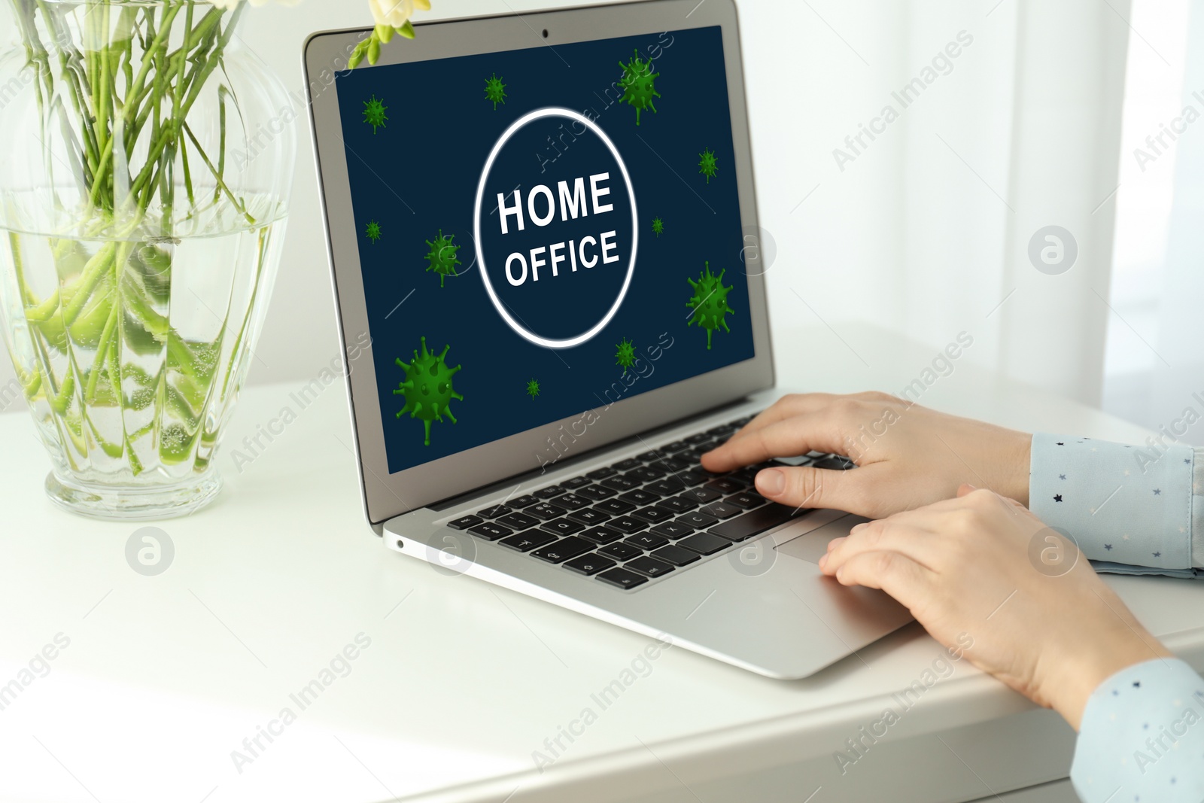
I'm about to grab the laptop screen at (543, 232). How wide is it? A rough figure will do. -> 10 inches
